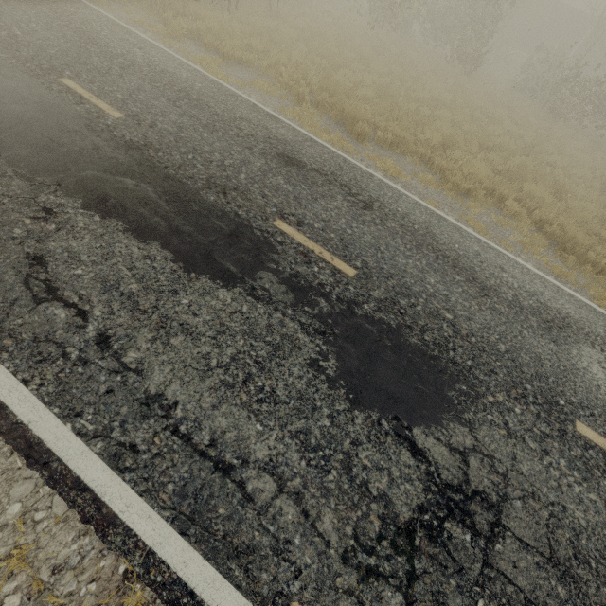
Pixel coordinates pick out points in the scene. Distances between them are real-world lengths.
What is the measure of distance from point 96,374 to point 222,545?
6.02 ft

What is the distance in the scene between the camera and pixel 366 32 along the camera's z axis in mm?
17312

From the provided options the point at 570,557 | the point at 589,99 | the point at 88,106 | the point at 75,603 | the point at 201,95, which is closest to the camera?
the point at 75,603

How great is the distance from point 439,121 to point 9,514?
556 inches

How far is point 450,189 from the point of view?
810 centimetres

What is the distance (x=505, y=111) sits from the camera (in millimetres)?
15430

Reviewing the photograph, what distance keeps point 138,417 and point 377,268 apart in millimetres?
3708

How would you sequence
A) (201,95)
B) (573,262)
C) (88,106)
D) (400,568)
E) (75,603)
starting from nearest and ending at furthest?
1. (75,603)
2. (400,568)
3. (88,106)
4. (201,95)
5. (573,262)

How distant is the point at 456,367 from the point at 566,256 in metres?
5.88

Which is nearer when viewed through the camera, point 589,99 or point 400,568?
point 400,568

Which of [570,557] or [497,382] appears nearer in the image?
[570,557]

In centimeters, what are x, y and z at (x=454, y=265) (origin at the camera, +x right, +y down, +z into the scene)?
(277, -68, 552)

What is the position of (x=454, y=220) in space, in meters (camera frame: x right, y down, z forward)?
(3.41, -1.87, 6.84)

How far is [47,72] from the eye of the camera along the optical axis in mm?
5590

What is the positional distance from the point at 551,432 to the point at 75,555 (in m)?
4.99

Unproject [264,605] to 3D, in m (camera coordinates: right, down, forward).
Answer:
(-0.28, 2.21, 2.21)

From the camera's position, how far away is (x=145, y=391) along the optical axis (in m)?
2.83

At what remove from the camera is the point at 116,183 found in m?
4.33

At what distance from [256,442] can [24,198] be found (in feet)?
13.4

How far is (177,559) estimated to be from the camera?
2.24 m

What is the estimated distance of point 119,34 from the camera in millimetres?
7844

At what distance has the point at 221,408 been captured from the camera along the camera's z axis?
2910mm

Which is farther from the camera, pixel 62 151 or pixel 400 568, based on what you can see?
pixel 62 151
